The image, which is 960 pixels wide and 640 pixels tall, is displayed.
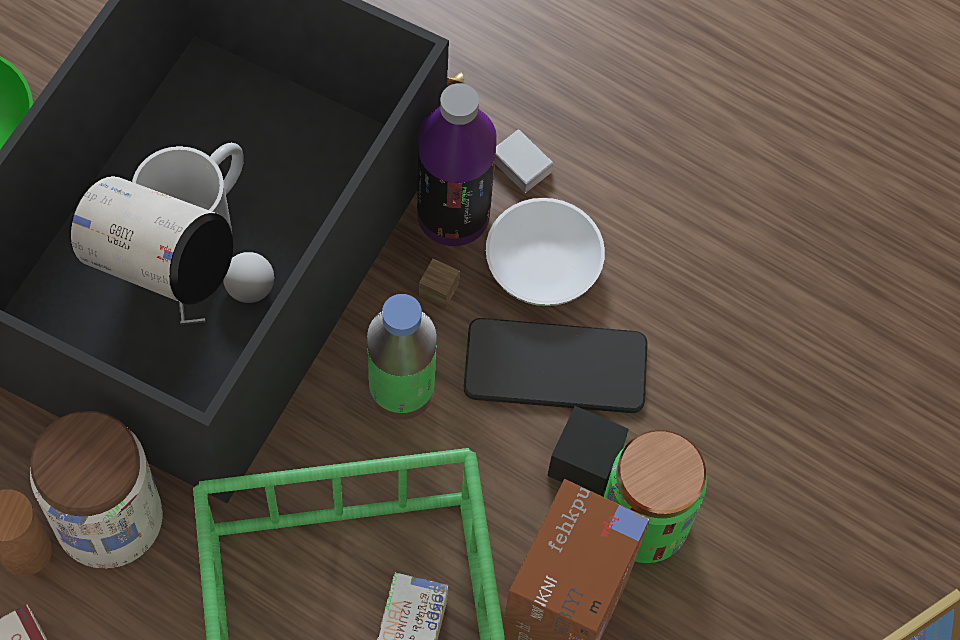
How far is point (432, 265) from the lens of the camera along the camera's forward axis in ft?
5.28

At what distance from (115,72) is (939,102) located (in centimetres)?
73.7

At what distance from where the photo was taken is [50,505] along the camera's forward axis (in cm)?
140.5

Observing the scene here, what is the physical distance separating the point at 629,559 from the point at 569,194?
41.9 cm

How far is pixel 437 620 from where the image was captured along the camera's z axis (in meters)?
1.46

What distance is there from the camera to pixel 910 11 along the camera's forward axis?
176.8 centimetres

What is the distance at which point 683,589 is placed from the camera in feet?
5.00

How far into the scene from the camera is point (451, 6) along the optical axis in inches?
68.95

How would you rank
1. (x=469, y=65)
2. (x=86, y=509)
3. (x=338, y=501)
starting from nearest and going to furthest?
(x=86, y=509) → (x=338, y=501) → (x=469, y=65)

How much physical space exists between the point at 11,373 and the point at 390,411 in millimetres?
307

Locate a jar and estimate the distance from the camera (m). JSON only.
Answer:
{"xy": [659, 489], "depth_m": 1.432}

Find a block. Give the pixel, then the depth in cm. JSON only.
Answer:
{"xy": [522, 161], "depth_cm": 166.4}

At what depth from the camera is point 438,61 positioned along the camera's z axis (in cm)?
153.4

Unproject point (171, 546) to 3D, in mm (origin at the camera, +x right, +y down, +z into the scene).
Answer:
(-248, 182, 1524)

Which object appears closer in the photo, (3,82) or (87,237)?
(87,237)

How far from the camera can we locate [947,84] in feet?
5.70

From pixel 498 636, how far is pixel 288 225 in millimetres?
443

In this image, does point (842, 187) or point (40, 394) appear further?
point (842, 187)

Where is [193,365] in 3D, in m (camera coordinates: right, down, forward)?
(-0.240, 0.038, 1.588)
